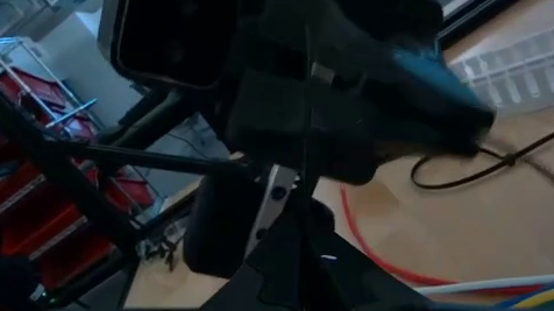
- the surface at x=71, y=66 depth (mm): 3226
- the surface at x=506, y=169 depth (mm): 305
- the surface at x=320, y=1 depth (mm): 122
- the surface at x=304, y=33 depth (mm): 127
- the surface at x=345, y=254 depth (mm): 78
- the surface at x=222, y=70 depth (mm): 157
